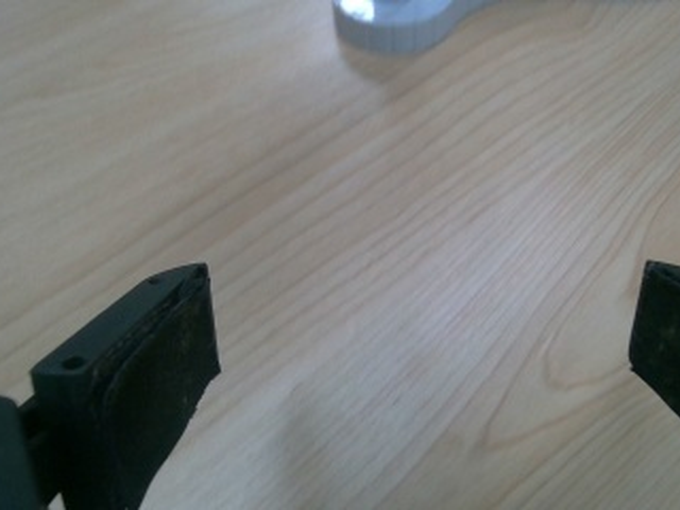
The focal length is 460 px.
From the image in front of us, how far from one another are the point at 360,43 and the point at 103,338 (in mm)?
187

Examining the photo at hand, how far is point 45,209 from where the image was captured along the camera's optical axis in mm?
187

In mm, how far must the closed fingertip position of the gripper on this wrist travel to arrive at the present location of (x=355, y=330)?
42

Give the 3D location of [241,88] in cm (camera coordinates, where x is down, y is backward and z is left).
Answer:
(-7.5, -21.0, 4.4)

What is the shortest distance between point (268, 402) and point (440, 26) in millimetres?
176

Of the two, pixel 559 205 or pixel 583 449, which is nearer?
pixel 583 449

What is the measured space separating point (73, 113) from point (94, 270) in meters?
0.086

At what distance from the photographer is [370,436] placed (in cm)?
13.2

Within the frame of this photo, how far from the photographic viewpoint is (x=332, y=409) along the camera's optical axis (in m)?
0.138

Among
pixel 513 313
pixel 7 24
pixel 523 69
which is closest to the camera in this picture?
pixel 513 313

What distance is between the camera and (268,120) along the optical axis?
19.8 cm

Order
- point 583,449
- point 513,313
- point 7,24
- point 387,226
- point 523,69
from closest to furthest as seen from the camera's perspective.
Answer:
point 583,449 → point 513,313 → point 387,226 → point 523,69 → point 7,24

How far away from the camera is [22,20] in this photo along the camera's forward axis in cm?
25.0

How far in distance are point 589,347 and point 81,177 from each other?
0.199 m

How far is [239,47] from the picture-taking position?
0.735 feet

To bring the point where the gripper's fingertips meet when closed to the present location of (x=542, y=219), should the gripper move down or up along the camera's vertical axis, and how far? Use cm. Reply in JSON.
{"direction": "up", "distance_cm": 2.0}

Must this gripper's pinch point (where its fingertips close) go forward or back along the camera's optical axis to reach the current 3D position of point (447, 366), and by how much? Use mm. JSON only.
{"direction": "forward", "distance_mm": 27}

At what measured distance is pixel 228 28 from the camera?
0.232m

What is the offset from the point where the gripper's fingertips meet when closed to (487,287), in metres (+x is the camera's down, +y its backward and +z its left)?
(0.003, -0.038, -0.032)

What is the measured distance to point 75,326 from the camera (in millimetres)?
160

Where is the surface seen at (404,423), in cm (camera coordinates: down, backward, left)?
(4.9, -13.3, -1.9)

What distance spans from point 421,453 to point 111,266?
0.124m

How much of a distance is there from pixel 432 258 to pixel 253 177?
3.04 inches

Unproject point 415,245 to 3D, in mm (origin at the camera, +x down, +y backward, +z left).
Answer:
(-3, -162, -27)

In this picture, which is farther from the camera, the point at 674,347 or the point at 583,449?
the point at 583,449

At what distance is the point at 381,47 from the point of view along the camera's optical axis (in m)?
0.210

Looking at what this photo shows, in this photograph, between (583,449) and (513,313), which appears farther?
(513,313)
